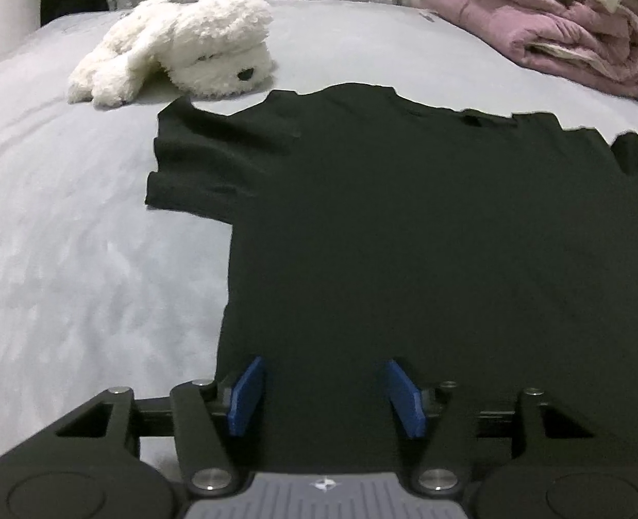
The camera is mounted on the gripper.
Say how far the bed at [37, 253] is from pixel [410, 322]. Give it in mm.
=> approx. 228 millimeters
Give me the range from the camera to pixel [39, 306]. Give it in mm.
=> approx. 171 millimeters
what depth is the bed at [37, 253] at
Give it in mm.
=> approx. 199 millimeters
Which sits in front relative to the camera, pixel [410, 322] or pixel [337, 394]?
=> pixel [337, 394]
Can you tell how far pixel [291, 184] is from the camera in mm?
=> approx. 244 millimeters
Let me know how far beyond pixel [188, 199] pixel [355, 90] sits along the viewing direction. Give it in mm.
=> approx. 133 millimeters
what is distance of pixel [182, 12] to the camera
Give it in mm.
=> approx. 330 millimeters
